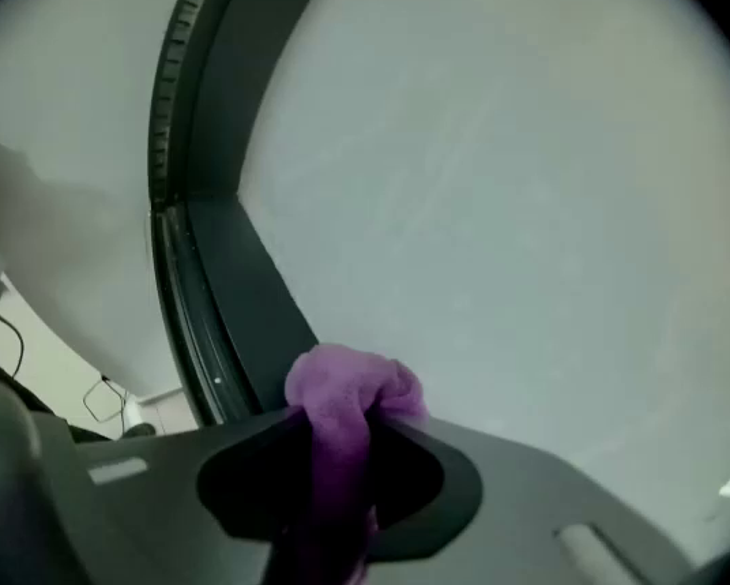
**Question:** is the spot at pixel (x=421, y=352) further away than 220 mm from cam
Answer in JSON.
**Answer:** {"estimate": false}

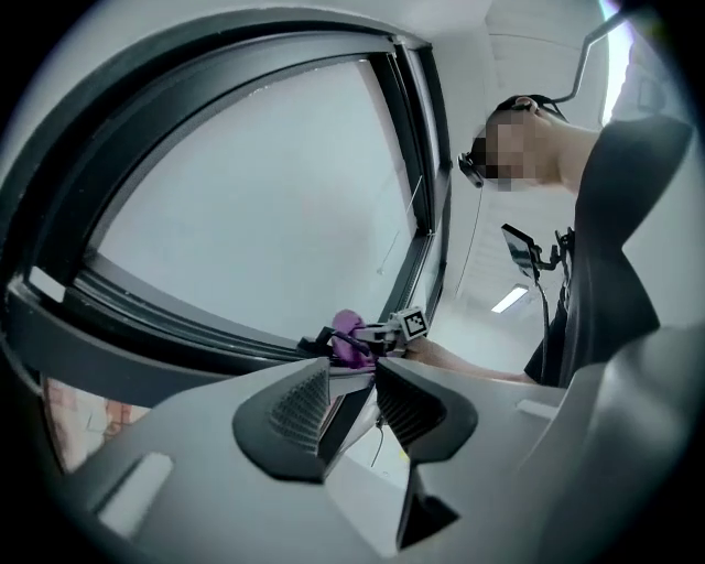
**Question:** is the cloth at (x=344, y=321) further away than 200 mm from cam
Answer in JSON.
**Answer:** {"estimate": true}

